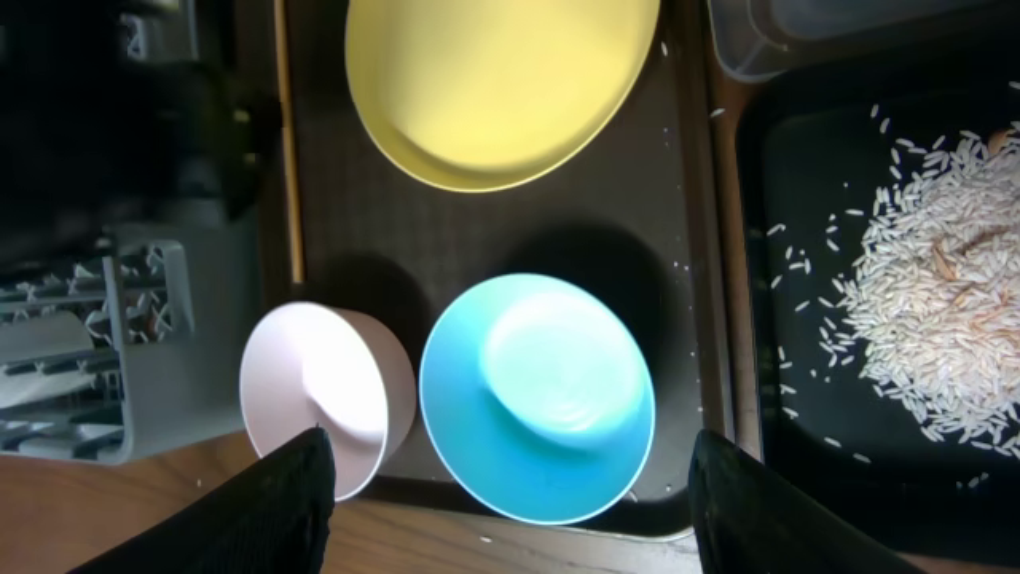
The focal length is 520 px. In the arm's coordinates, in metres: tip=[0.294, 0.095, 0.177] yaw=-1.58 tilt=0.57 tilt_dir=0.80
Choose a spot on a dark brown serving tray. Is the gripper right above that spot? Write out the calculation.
Dark brown serving tray: pixel (327, 239)
Going straight down, the gripper lands at: (662, 339)
Gap right in the image ≈ -0.222 m
Gap up in the image ≈ 0.054 m
Image right, in the arm's axes = (cos(yaw), sin(yaw)) = (cos(-1.58), sin(-1.58)) = (-0.009, -1.000)
Image up, in the arm's axes = (-sin(yaw), cos(yaw)) = (1.000, -0.009)
Move = gap right × image right + gap up × image up = -0.222 × (-0.009, -1.000) + 0.054 × (1.000, -0.009) = (0.056, 0.222) m
New position = tip + move = (0.294, 0.095) + (0.056, 0.222) = (0.350, 0.317) m
Distance to move = √(0.056² + 0.222²) = 0.229 m
Lined up (within 0.02 m)? 0.229 ≥ 0.02, so no
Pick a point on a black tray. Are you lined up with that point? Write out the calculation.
Black tray: pixel (797, 319)
Going straight down, the gripper lands at: (662, 339)
Gap right in the image ≈ 0.061 m
Gap up in the image ≈ 0.014 m
Image right, in the arm's axes = (cos(yaw), sin(yaw)) = (cos(-1.58), sin(-1.58)) = (-0.009, -1.000)
Image up, in the arm's axes = (-sin(yaw), cos(yaw)) = (1.000, -0.009)
Move = gap right × image right + gap up × image up = 0.061 × (-0.009, -1.000) + 0.014 × (1.000, -0.009) = (0.013, -0.061) m
New position = tip + move = (0.294, 0.095) + (0.013, -0.061) = (0.307, 0.034) m
Distance to move = √(0.013² + (-0.061)²) = 0.062 m
Lined up (within 0.02 m)? 0.062 ≥ 0.02, so no
